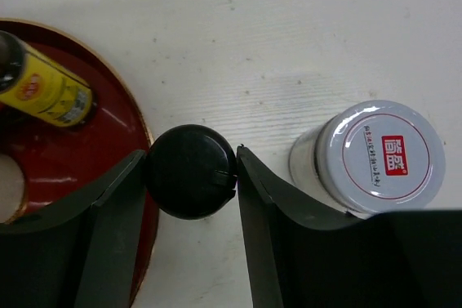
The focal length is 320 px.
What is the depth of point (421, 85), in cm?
26.8
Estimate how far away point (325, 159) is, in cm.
17.1
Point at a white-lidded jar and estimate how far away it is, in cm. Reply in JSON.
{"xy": [374, 160], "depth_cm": 16.6}
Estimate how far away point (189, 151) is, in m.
0.137
